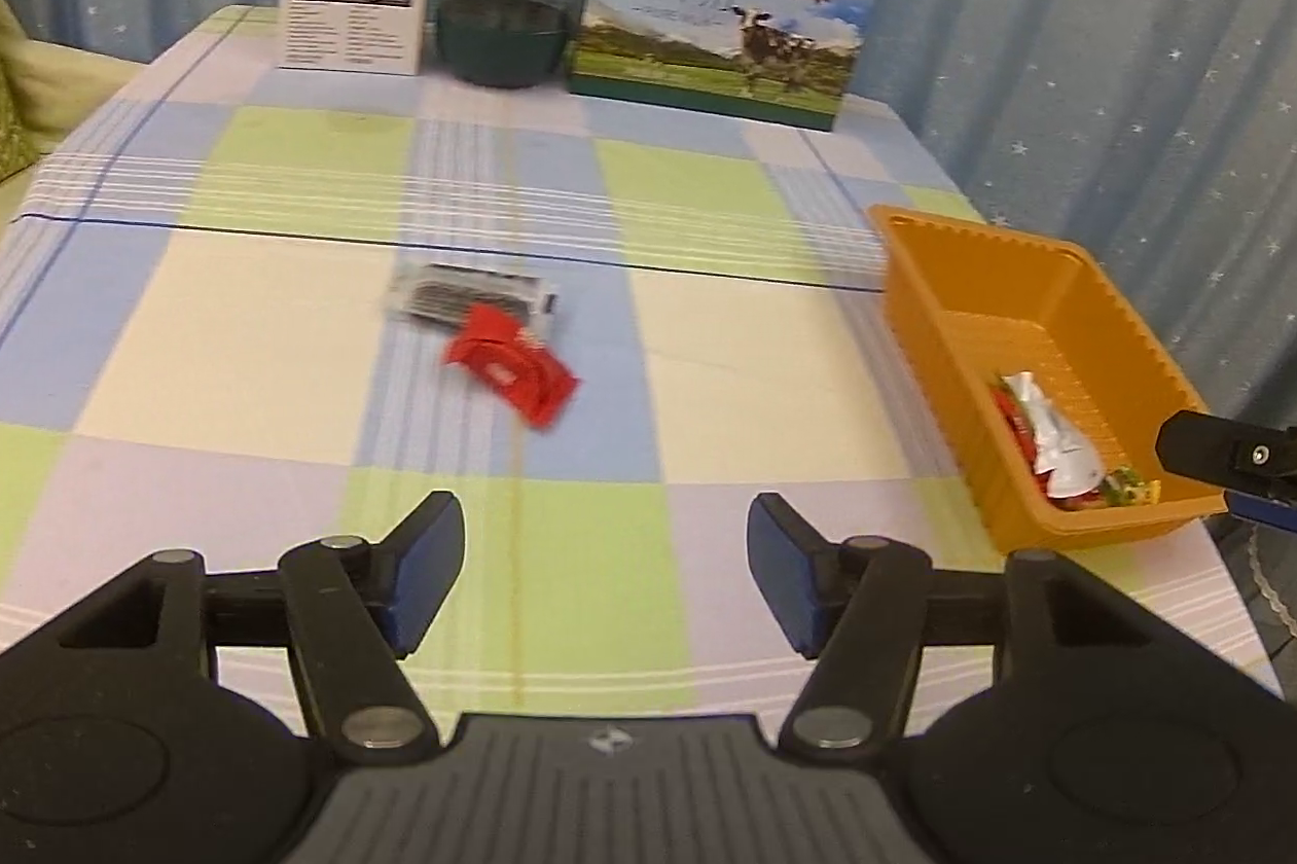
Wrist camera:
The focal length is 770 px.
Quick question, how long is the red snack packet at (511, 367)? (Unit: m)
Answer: It's 0.07 metres long.
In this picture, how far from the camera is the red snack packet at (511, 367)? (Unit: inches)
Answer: Roughly 15 inches.
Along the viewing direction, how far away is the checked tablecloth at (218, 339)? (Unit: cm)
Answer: About 37 centimetres from the camera.
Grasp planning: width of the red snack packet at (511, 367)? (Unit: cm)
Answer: It measures about 4 centimetres.
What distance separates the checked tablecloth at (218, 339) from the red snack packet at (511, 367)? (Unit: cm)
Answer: ~16 centimetres
